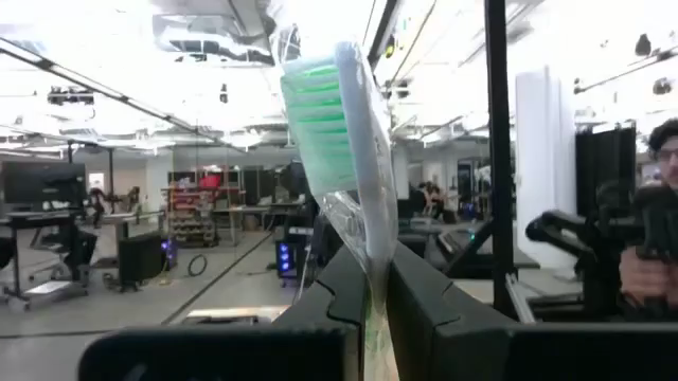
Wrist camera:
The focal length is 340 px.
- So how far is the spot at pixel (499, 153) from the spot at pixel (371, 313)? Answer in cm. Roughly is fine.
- 73cm or so.
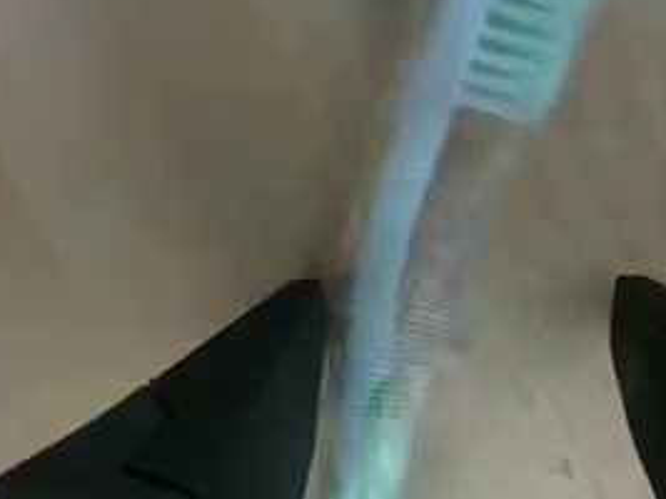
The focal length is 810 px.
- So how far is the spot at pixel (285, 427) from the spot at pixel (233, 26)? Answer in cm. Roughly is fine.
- 5cm or so.
